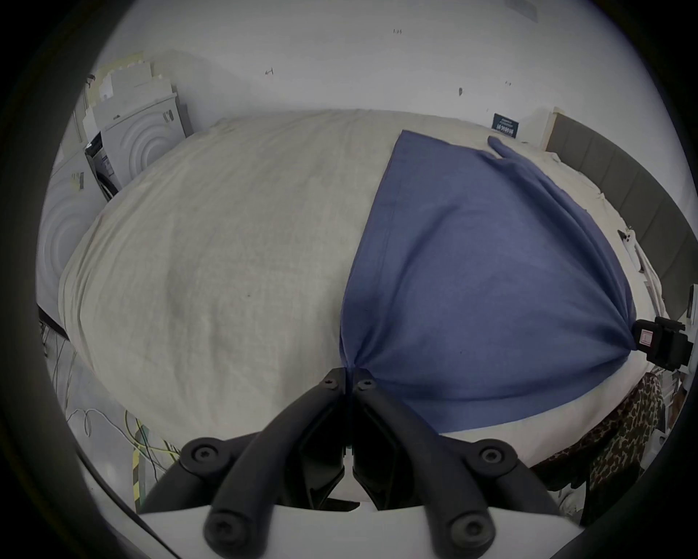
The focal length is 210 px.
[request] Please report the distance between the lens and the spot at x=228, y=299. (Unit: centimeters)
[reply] 14.2 centimeters
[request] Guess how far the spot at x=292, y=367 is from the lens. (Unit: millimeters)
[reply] 115 millimeters
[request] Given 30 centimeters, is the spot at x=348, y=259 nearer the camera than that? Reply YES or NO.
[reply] YES
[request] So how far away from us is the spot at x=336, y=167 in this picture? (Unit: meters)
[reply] 0.263 meters
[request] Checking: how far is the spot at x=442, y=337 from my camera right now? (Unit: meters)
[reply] 0.126 meters
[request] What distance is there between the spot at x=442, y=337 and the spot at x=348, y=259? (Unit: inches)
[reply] 3.6 inches
